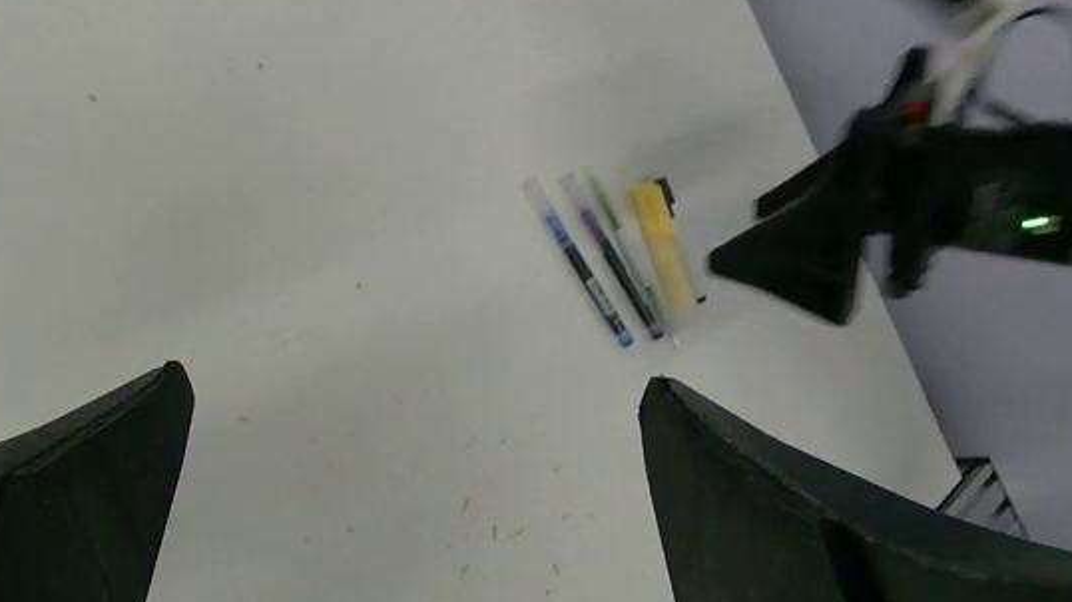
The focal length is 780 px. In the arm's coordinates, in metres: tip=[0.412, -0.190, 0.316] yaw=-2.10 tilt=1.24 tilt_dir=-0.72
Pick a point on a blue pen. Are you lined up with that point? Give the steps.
Blue pen: at (533, 188)
Spot straight below the gripper: (155, 484)
Gap right in the picture ≈ 0.234 m
Gap up in the picture ≈ 0.220 m
Picture right, in the arm's axes = (cos(yaw), sin(yaw)) = (cos(-2.10), sin(-2.10)) = (-0.505, -0.863)
Picture up, in the arm's axes = (-sin(yaw), cos(yaw)) = (0.863, -0.505)
Move = gap right × picture right + gap up × picture up = 0.234 × (-0.505, -0.863) + 0.220 × (0.863, -0.505) = (0.072, -0.313) m
Goal = tip + move = (0.412, -0.190) + (0.072, -0.313) = (0.484, -0.503) m
Length of the move = √(0.072² + (-0.313)²) = 0.321 m
Lined up (within 0.02 m)? 0.321 ≥ 0.02, so no
